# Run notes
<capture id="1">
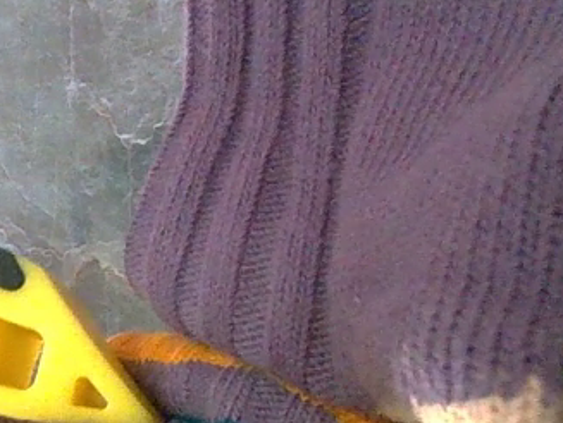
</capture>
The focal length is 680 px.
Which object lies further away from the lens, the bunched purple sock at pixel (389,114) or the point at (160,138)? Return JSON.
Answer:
{"value": "point at (160,138)"}
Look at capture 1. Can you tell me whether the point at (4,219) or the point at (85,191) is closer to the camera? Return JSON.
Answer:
{"value": "point at (85,191)"}
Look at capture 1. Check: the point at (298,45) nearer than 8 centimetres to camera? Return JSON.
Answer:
{"value": false}
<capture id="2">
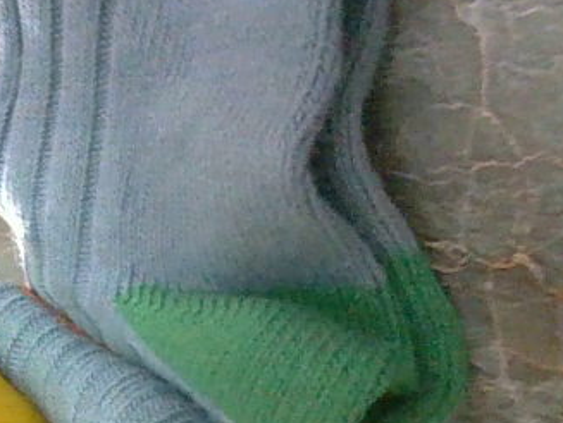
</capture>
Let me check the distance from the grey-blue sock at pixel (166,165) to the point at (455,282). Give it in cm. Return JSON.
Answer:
{"value_cm": 4.9}
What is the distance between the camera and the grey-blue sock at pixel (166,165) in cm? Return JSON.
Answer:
{"value_cm": 11.2}
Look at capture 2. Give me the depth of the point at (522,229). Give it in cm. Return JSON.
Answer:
{"value_cm": 9.4}
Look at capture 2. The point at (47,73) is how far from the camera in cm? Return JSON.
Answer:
{"value_cm": 12.1}
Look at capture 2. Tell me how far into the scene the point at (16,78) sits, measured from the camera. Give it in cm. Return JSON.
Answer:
{"value_cm": 12.4}
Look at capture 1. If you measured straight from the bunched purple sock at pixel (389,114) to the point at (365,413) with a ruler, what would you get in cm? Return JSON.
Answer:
{"value_cm": 4.2}
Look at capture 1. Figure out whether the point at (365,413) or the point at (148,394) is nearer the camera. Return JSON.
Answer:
{"value": "point at (365,413)"}
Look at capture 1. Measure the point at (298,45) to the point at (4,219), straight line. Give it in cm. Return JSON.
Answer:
{"value_cm": 12.2}
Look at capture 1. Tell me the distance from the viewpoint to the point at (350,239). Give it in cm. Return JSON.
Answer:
{"value_cm": 9.6}
